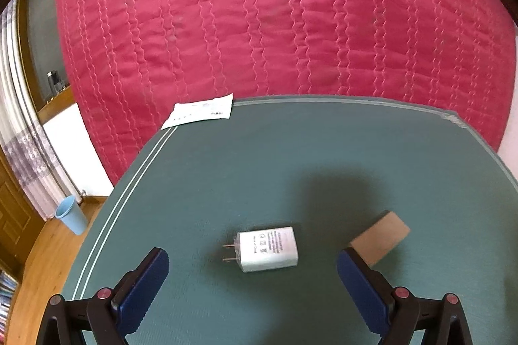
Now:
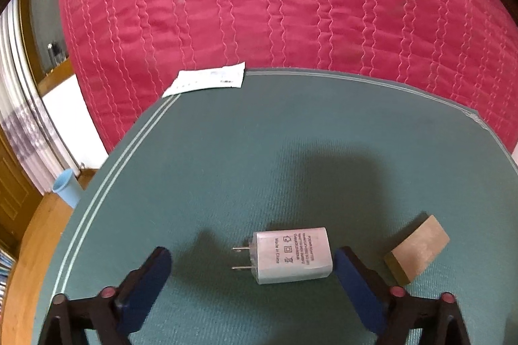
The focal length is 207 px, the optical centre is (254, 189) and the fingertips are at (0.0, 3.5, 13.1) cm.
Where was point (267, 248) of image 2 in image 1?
[247, 243]
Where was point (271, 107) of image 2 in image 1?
[255, 134]
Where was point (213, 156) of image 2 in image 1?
[208, 178]
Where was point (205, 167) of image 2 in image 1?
[201, 187]
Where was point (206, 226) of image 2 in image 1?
[202, 232]
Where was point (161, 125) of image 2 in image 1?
[163, 153]
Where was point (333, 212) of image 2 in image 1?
[306, 215]
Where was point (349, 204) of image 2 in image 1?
[319, 208]
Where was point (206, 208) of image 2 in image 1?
[202, 219]
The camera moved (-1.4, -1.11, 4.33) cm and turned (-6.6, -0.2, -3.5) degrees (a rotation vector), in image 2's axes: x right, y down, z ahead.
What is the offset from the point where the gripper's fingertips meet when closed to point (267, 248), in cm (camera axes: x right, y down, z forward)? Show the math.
Match in image 1: (247, 243)
Lens distortion: small
Corrected for the turn = (247, 243) rotated by (6.6, 0.2, 3.5) degrees = (245, 218)
Disparity in y = 218 - 248 = -30 px
Pixels from centre = 218 - 189 = 29 px
Depth = (focal length * move down - pixels from centre * move ahead) / disparity = (207 * (-1.11) - 29 * 4.33) / (-30) = (-229.77 - 125.57) / (-30) = -355.34 / (-30) = 11.8 cm
Right of the camera = (x - centre x) * depth / focal length = (267 - 254) * 11.8 / 207 = 0.7 cm
Down from the camera = (y - centre y) * depth / focal length = (248 - 189) * 11.8 / 207 = 3.4 cm
Offset = (right, down, depth) - fingertips = (0.7, 3.4, 11.8) - (0.0, 3.5, 13.1) = (0.7, -0.1, -1.3) cm
If I closed now, would that point be between the fingertips? yes
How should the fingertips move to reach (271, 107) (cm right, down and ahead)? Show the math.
Match in image 1: (255, 134)
Lens distortion: too large to triangulate
Depth ~ 25.8 cm
Right of the camera ~ 2.2 cm
Down from the camera ~ -10.8 cm
Offset = (right, down, depth) - fingertips = (2.2, -10.8, 25.8) - (0.0, 3.5, 13.1) = (2.2, -14.3, 12.7) cm
If I closed now, would that point be between the fingertips? no
